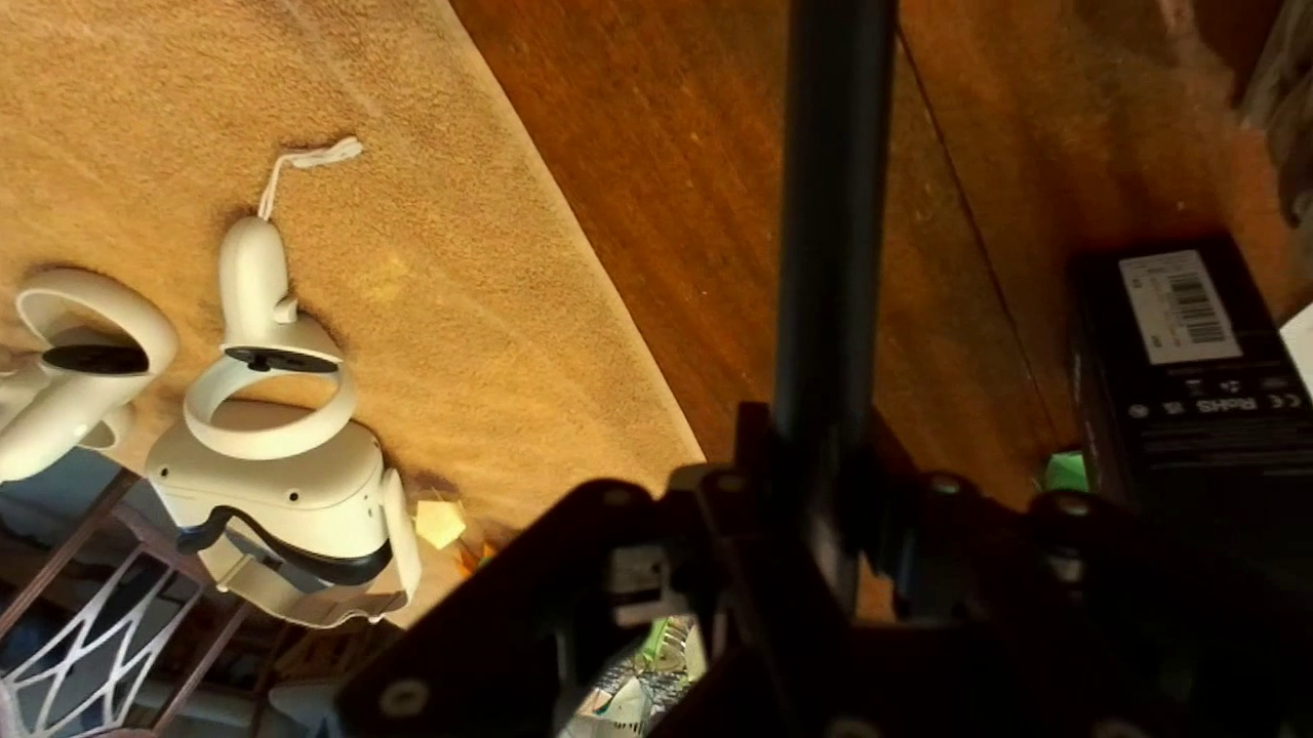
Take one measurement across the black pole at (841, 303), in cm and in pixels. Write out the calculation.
True span ≈ 1.8 cm
Edges: (779, 300), (877, 306)
Span in the image = √((877 - 779)² + (306 - 300)²) = 98 px
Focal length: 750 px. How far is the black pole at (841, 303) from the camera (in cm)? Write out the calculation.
Distance from the camera = focal length · true span / span in the image = 750 · 1.8 / 98 = 13.8 cm
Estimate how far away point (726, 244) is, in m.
0.38
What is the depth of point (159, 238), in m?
0.45
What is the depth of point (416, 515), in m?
0.59
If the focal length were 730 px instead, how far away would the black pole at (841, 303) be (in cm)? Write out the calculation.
Distance from the camera = focal length · true span / span in the image = 730 · 1.8 / 98 = 13.4 cm
